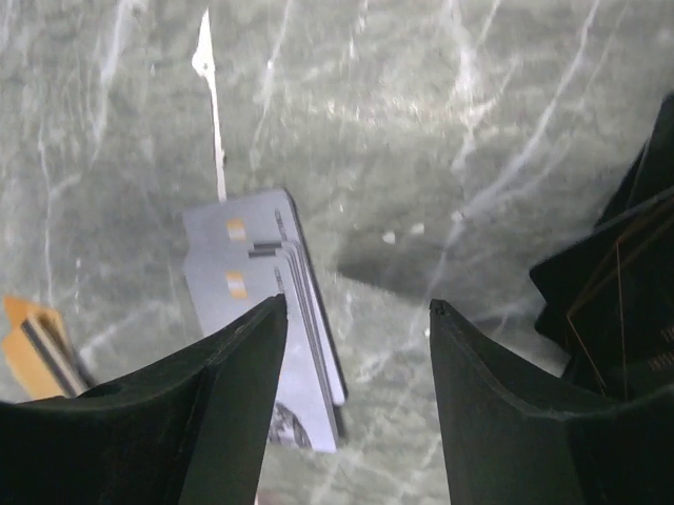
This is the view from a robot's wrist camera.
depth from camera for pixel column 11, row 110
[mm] 227
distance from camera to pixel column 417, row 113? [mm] 134
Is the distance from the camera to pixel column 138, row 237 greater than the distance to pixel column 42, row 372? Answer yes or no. No.
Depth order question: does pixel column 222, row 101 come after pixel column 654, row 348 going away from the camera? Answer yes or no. Yes.
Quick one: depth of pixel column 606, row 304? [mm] 116
